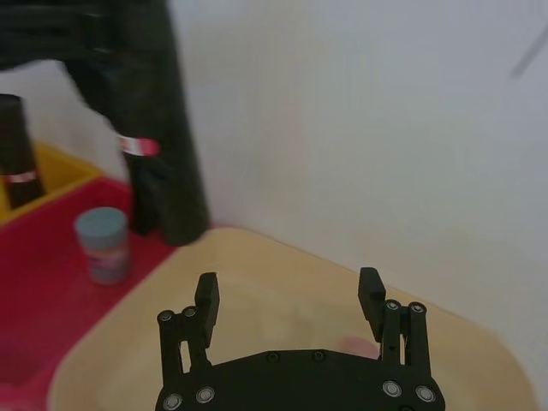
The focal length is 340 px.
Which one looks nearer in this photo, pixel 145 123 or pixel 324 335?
pixel 145 123

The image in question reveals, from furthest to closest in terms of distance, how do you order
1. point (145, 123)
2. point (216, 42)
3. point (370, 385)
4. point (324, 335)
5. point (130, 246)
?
point (130, 246), point (324, 335), point (216, 42), point (145, 123), point (370, 385)

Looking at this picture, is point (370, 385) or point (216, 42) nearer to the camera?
point (370, 385)

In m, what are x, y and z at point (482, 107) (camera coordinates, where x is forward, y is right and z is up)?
(0.247, 0.156, 0.073)

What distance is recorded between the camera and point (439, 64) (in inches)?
9.65

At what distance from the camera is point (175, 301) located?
36.7 centimetres

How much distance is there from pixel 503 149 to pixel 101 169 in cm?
46.7

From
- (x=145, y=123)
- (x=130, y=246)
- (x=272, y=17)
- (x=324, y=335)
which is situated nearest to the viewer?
(x=145, y=123)

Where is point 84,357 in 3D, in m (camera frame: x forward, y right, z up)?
(0.257, -0.144, -0.117)

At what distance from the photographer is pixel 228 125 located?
0.35 meters

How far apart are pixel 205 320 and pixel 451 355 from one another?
1.002 feet

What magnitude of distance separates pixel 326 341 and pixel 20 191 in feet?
1.35

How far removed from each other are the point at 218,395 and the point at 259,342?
28.0 centimetres

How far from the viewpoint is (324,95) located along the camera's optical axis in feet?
0.95

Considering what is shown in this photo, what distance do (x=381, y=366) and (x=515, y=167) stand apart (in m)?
0.23

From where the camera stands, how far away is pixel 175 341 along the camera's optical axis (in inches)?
5.38

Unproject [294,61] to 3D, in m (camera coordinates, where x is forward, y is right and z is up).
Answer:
(0.286, 0.019, 0.123)

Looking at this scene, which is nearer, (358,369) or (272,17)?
(358,369)

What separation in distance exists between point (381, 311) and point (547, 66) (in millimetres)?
206

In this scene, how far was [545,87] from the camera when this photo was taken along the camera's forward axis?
0.23 metres

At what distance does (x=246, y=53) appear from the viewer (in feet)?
0.98

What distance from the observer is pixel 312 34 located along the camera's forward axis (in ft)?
0.88

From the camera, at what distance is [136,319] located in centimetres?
31.0
